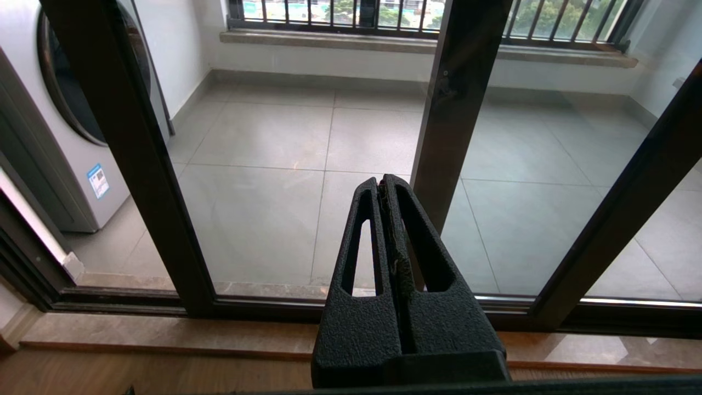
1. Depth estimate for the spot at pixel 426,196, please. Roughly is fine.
61cm
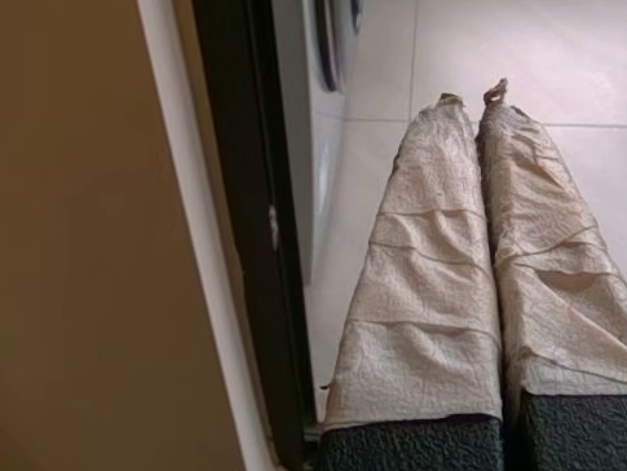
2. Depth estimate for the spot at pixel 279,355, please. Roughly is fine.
87cm
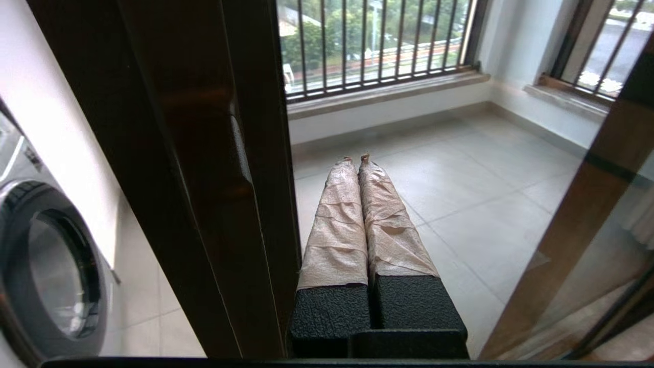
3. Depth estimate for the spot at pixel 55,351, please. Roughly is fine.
71cm
